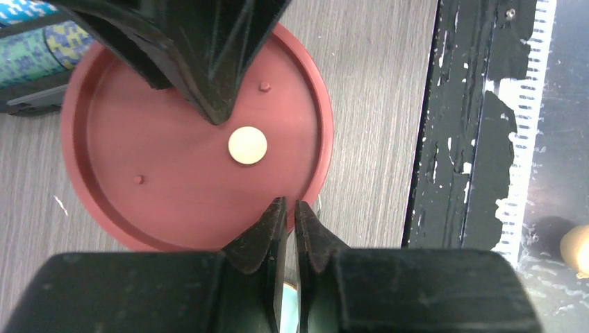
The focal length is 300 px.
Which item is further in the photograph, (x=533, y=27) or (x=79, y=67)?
(x=533, y=27)

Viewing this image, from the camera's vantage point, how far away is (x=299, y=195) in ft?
0.54

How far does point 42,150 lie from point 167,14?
341 mm

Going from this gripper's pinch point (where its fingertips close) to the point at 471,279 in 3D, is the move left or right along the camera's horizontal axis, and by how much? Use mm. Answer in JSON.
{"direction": "right", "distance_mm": 21}

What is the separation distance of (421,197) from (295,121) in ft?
0.74

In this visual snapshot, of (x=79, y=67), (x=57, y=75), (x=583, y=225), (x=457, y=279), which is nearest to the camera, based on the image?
(x=457, y=279)

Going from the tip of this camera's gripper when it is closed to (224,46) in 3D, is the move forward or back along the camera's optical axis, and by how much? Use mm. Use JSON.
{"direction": "back", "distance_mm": 35}

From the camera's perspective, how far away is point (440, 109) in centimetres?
33.3

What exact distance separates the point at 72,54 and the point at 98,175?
0.530 feet

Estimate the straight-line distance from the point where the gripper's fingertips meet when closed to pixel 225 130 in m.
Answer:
0.06

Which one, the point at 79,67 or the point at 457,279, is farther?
the point at 79,67

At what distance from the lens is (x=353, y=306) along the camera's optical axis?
32mm

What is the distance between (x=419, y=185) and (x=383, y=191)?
41 millimetres

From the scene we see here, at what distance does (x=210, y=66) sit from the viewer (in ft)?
0.38

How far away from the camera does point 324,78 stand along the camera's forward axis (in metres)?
0.33

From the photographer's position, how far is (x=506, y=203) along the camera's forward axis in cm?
33.4

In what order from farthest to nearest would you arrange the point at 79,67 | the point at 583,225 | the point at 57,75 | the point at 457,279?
1. the point at 583,225
2. the point at 57,75
3. the point at 79,67
4. the point at 457,279

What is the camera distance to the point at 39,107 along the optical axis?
289mm

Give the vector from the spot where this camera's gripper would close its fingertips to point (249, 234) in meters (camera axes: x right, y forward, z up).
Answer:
(-0.012, -0.053, -0.004)

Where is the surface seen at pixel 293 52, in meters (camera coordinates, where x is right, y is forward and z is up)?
(0.000, 0.160, 0.062)

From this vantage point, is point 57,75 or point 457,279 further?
point 57,75

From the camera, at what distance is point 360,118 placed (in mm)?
331

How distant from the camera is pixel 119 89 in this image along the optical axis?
167 millimetres

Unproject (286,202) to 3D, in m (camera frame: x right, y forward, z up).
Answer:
(-0.004, 0.164, -0.018)

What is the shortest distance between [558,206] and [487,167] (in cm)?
9.3

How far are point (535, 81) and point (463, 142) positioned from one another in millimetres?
106

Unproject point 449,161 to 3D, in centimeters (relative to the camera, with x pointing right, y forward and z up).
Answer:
(17.3, 33.4, 0.8)
